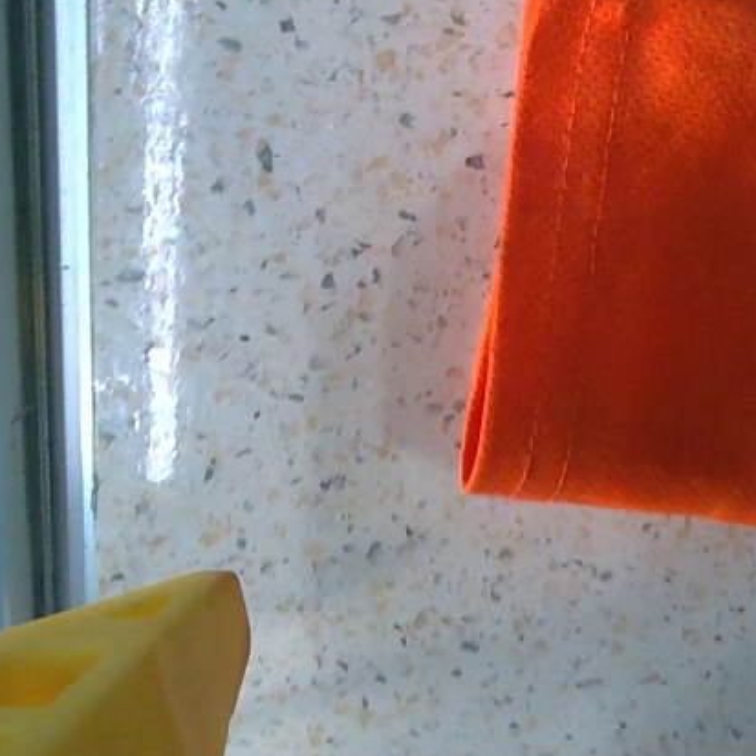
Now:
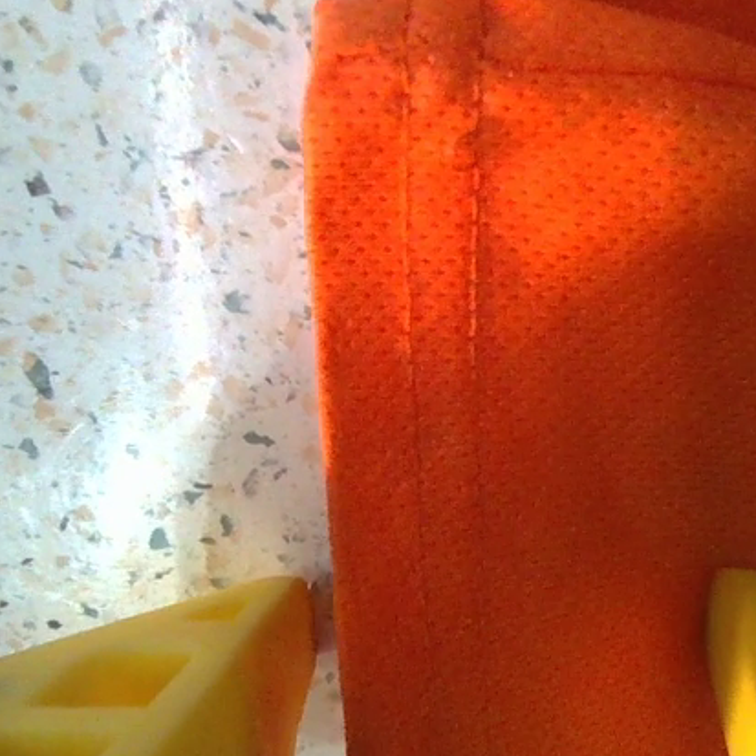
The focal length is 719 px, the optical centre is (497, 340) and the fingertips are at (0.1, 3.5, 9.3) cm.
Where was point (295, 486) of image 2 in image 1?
[427, 250]
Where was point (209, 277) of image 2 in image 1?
[392, 101]
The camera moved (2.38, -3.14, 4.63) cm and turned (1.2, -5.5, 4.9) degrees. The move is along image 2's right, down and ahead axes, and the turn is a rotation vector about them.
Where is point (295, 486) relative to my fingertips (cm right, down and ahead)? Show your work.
Match in image 1: (427, 250)
Lens distortion: small
With the camera's turn undone = (427, 250) rotated by (-1.2, 5.5, -4.9) degrees = (490, 269)
Parallax in y = 269 - 486 = -217 px
Pixels from centre = 269 - 340 = -71 px
Depth = (focal length * move down - pixels from centre * move ahead) / parallax = (719 * (-3.14) - (-71) * 4.63) / (-217) = (-2257.66 - (-328.73)) / (-217) = -1928.93 / (-217) = 8.9 cm
Right of the camera = (x - centre x) * depth / focal length = (295 - 497) * 8.9 / 719 = -2.5 cm
Down from the camera = (y - centre y) * depth / focal length = (486 - 340) * 8.9 / 719 = 1.8 cm
From the fingertips = (right, down, depth) - fingertips = (-2.5, 1.8, 8.9) - (0.1, 3.5, 9.3) = (-2.6, -1.7, -0.4) cm
Between the fingers? maybe
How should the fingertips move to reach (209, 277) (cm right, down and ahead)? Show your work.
Match in image 1: (392, 101)
Lens distortion: small
With the camera's turn undone = (392, 101) rotated by (-1.2, 5.5, -4.9) degrees = (443, 127)
Parallax in x = 443 - 209 = 234 px
Pixels from centre = 443 - 497 = -54 px
Depth = (focal length * move right - pixels from centre * move ahead) / parallax = (719 * 2.38 - (-54) * 4.63) / 234 = (1711.22 - (-250.02)) / 234 = 1961.24 / 234 = 8.4 cm
Right of the camera = (x - centre x) * depth / focal length = (209 - 497) * 8.4 / 719 = -3.4 cm
Down from the camera = (y - centre y) * depth / focal length = (277 - 340) * 8.4 / 719 = -0.7 cm
From the fingertips = (right, down, depth) - fingertips = (-3.4, -0.7, 8.4) - (0.1, 3.5, 9.3) = (-3.5, -4.2, -0.9) cm
Between the fingers? no
